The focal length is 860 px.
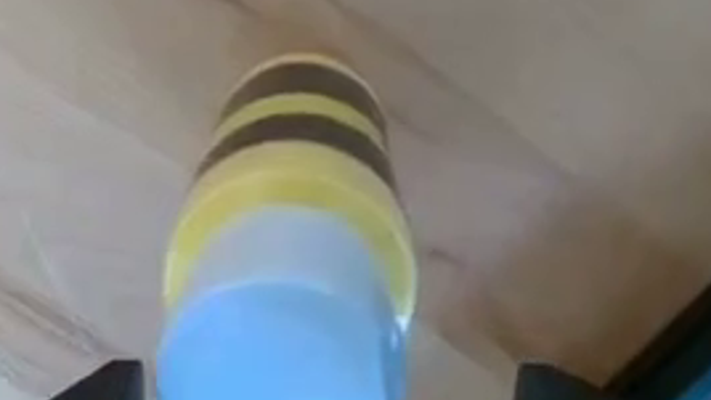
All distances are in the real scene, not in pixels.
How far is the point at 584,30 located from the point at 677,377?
2.99 inches

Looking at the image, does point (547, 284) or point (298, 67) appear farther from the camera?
point (547, 284)

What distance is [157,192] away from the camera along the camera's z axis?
186 millimetres

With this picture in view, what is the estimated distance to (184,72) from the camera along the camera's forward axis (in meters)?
0.177

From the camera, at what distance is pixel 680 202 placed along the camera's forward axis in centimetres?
19.0

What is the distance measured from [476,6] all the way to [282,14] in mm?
38

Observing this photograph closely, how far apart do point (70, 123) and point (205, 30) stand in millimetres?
36

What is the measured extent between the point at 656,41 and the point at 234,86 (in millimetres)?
84

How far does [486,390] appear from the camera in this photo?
0.676 feet

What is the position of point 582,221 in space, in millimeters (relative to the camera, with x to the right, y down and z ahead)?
(48, 5, 191)

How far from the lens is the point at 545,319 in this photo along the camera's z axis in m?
0.199

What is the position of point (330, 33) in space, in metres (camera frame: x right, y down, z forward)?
(-0.006, -0.033, 0.175)

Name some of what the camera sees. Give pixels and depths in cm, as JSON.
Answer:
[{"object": "yellow paint bottle", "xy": [290, 274], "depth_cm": 9.1}]

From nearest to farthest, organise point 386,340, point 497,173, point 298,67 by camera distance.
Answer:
point 386,340, point 298,67, point 497,173

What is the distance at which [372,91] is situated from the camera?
0.588ft

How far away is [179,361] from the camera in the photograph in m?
0.090

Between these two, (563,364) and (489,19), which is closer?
(489,19)

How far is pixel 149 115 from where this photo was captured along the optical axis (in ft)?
0.589
